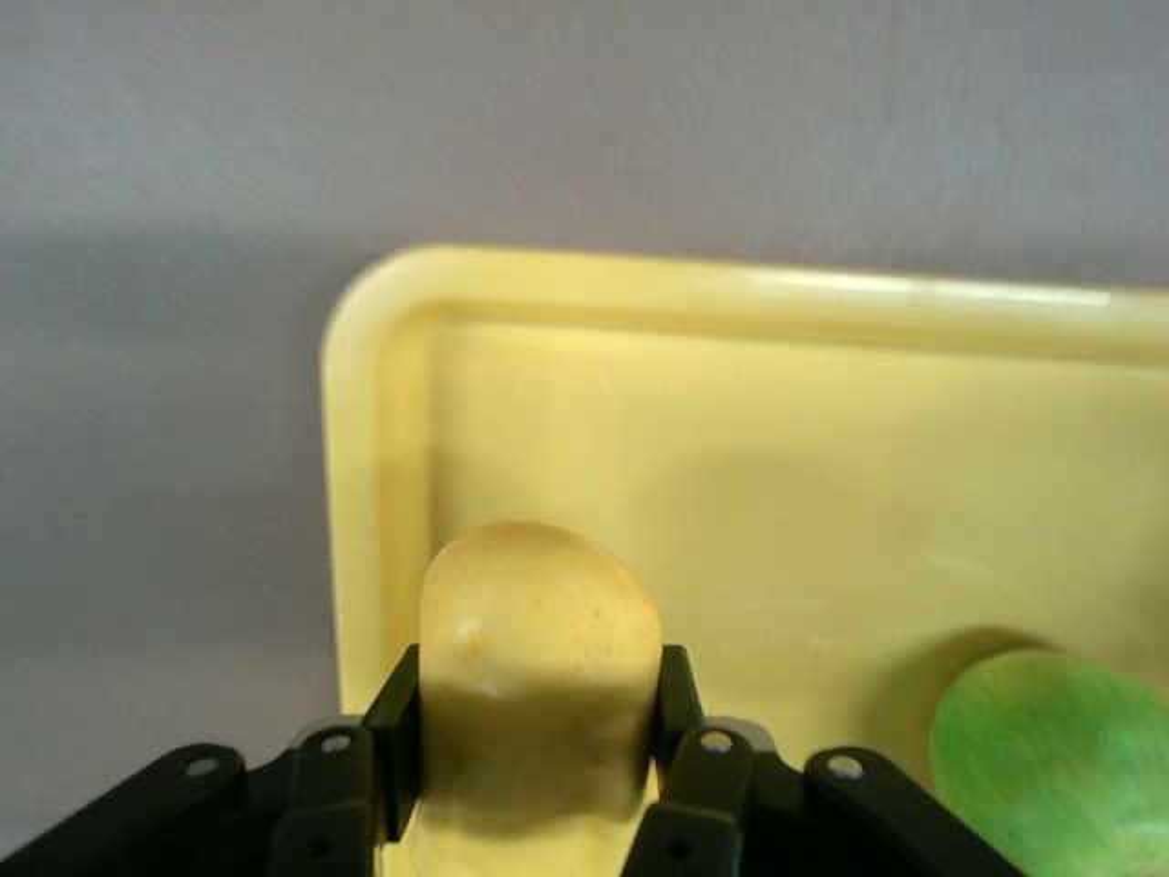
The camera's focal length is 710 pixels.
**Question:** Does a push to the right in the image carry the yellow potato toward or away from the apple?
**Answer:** Toward.

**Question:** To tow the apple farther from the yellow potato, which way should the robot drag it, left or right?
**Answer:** Right.

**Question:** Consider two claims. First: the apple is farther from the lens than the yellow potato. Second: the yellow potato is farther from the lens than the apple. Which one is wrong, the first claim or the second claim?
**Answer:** The second claim.

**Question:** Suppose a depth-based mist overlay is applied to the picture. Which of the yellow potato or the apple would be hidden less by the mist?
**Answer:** The yellow potato.

